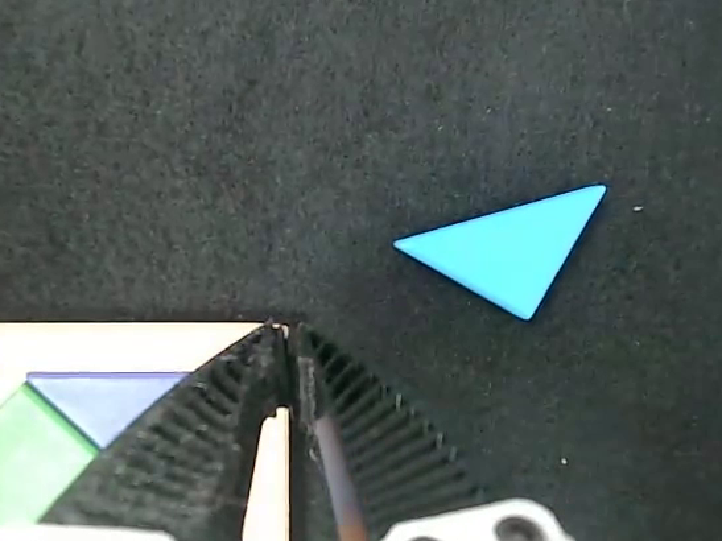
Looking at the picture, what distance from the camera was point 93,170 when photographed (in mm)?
139

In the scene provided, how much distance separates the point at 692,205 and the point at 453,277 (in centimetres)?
5.7

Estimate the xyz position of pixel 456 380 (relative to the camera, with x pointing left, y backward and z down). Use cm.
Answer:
(-2.3, -14.6, 2.7)

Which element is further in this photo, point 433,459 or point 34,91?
point 34,91

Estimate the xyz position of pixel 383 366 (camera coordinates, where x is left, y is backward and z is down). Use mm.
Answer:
(-5, -146, 23)

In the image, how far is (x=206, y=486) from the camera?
0.278ft

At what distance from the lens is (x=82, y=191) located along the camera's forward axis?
0.14 metres

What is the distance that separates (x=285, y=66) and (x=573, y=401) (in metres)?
0.10

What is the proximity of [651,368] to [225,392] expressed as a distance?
0.10 m

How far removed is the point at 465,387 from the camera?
0.481 ft

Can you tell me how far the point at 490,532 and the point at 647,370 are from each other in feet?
0.28

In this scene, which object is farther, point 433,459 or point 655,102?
point 655,102

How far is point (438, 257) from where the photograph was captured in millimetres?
139

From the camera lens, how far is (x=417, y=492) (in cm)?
8.7

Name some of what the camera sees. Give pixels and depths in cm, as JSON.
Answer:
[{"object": "cyan triangle", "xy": [507, 250], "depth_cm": 13.8}]

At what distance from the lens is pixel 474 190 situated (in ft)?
0.46

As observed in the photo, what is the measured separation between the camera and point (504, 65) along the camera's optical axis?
13.7 centimetres
